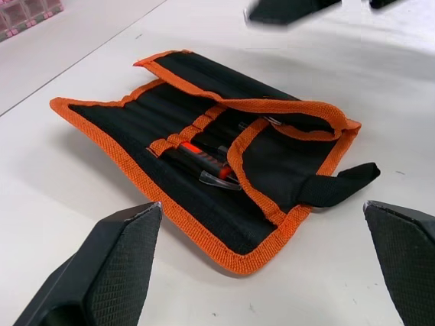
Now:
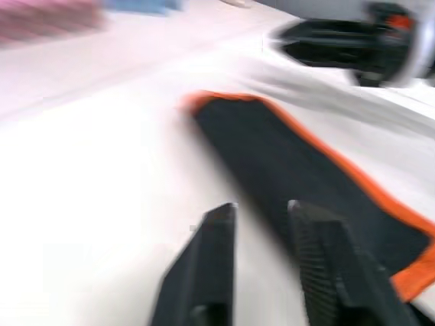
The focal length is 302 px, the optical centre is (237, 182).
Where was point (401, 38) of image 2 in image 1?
out of view
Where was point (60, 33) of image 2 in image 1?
[45, 17]
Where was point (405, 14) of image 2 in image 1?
out of view
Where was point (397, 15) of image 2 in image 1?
out of view
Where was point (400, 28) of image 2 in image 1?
out of view
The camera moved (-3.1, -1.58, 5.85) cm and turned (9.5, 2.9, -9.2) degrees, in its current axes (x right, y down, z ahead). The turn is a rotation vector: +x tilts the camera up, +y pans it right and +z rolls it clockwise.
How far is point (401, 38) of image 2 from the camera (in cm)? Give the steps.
Match in image 1: out of view, so can't triangulate
Depth ~ 22.5 cm
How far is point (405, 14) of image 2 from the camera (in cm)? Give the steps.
Match in image 1: out of view, so can't triangulate
Depth ~ 22.2 cm
